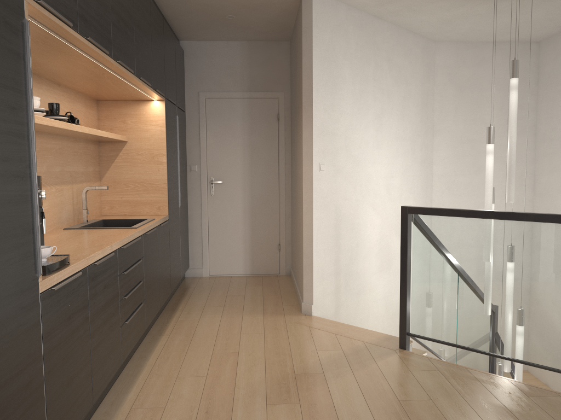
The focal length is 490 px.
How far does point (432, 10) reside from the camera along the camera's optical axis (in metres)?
4.47

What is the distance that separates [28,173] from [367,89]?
3.50 m

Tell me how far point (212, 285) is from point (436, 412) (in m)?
3.17

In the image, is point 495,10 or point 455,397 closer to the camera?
point 455,397

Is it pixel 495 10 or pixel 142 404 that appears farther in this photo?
pixel 495 10

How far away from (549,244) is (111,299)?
2.47 meters

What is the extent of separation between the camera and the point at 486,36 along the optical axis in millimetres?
5372

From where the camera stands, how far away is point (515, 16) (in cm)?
465

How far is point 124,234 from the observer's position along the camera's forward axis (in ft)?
10.2

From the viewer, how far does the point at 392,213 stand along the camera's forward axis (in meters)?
5.07

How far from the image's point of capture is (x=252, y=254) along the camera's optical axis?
18.7ft

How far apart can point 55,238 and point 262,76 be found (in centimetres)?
328

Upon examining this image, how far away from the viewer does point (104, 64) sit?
2.82m

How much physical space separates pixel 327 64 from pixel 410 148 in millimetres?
1643

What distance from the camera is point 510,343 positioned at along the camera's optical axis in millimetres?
2913

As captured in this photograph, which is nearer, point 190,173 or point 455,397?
point 455,397

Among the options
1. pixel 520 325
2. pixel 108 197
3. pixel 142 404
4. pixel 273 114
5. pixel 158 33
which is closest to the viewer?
pixel 142 404

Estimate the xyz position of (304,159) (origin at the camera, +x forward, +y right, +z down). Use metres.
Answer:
(4.11, 0.21, -0.43)

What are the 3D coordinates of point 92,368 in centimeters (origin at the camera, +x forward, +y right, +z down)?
(237, -92, 77)

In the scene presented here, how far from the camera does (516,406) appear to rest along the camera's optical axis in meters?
2.57

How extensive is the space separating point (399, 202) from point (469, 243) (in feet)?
7.02

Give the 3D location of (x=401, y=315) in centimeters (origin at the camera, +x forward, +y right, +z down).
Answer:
(337, 84, 74)

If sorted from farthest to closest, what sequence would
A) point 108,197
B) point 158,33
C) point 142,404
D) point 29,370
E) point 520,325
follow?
point 108,197 → point 158,33 → point 520,325 → point 142,404 → point 29,370
